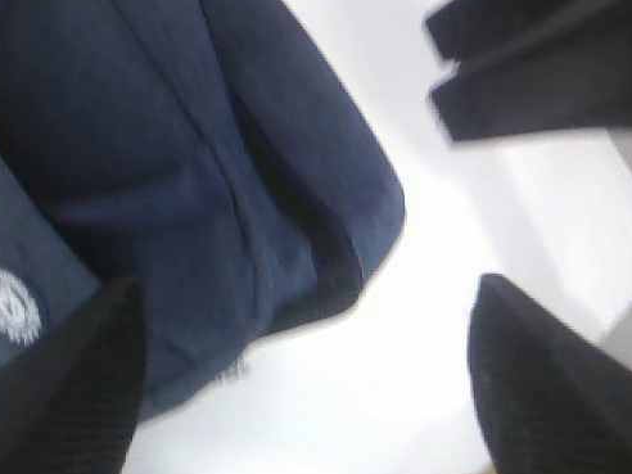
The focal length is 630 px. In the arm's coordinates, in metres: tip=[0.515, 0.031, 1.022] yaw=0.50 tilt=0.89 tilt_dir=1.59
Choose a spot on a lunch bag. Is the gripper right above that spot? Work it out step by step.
Lunch bag: pixel (143, 98)
Spot straight below the gripper: (50, 382)
Offset right in the picture: about -0.017 m (as if seen from straight overhead; perspective puts the point's pixel right of the landing spot)
Offset up in the picture: about 0.078 m
Picture right, in the arm's axes = (cos(yaw), sin(yaw)) = (cos(0.50), sin(0.50)) = (0.878, 0.479)
Picture up, in the arm's axes = (-sin(yaw), cos(yaw)) = (-0.479, 0.878)
Move = offset right * picture right + offset up * picture up = -0.017 * (0.878, 0.479) + 0.078 * (-0.479, 0.878) = (-0.052, 0.060) m
Goal = tip + move = (0.515, 0.031) + (-0.052, 0.060) = (0.463, 0.091) m
Distance to move = sqrt((-0.052)^2 + 0.060^2) = 0.079 m
Lined up (within 0.02 m)? 0.079 >= 0.02, so no
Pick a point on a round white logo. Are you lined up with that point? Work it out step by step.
Round white logo: pixel (12, 305)
Spot straight below the gripper: (50, 382)
Offset right in the picture: about -0.033 m
Offset up in the picture: about 0.025 m
Picture right, in the arm's axes = (cos(yaw), sin(yaw)) = (cos(0.50), sin(0.50)) = (0.878, 0.479)
Picture up, in the arm's axes = (-sin(yaw), cos(yaw)) = (-0.479, 0.878)
Move = offset right * picture right + offset up * picture up = -0.033 * (0.878, 0.479) + 0.025 * (-0.479, 0.878) = (-0.041, 0.006) m
Goal = tip + move = (0.515, 0.031) + (-0.041, 0.006) = (0.474, 0.037) m
Distance to move = sqrt((-0.041)^2 + 0.006^2) = 0.041 m
Lined up (within 0.02 m)? 0.041 >= 0.02, so no
